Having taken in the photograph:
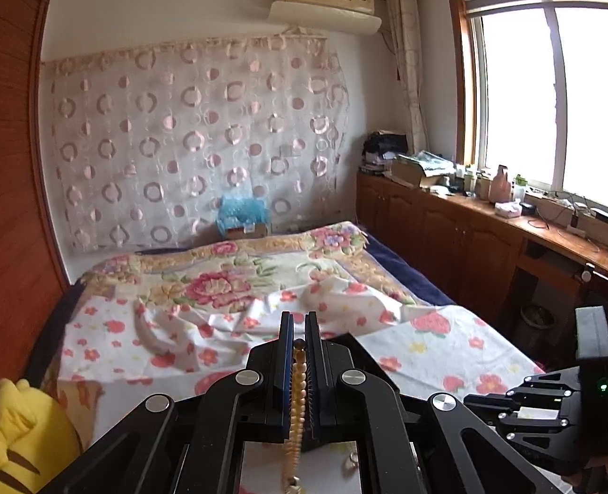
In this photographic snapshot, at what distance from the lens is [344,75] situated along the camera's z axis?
201.1 cm

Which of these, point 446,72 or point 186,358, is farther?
point 446,72

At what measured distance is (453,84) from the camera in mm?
1654

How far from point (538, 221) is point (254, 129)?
192.4 cm

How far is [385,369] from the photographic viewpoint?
0.40 metres

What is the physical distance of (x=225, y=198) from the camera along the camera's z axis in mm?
2086

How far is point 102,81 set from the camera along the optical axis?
4.568 ft

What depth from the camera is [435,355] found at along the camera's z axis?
417 millimetres

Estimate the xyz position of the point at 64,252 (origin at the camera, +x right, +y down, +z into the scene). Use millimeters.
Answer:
(-1834, 41, 1672)

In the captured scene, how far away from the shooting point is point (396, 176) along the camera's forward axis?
195.9 centimetres

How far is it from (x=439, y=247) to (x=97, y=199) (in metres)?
2.33

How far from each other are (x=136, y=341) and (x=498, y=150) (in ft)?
7.60

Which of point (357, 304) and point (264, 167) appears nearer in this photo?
point (357, 304)

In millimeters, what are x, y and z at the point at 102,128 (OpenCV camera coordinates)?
(-1380, -822, 1521)

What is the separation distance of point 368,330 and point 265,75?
1.85 m

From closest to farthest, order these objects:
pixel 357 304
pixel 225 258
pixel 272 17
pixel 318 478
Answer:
pixel 318 478
pixel 357 304
pixel 225 258
pixel 272 17

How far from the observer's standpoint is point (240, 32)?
164.1cm

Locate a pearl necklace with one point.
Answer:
(295, 404)
